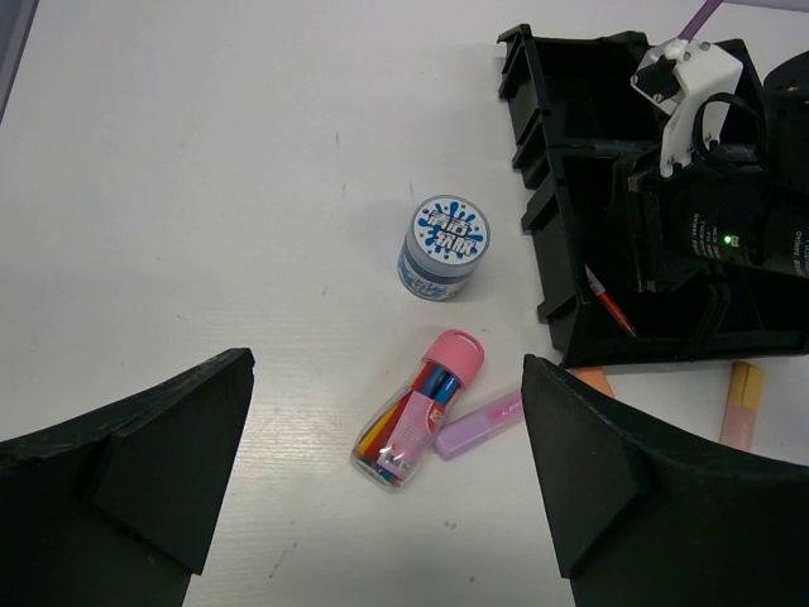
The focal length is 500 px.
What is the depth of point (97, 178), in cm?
43.2
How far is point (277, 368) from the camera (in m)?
0.40
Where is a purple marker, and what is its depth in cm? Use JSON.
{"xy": [482, 424], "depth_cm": 39.0}
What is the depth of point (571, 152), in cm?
41.5
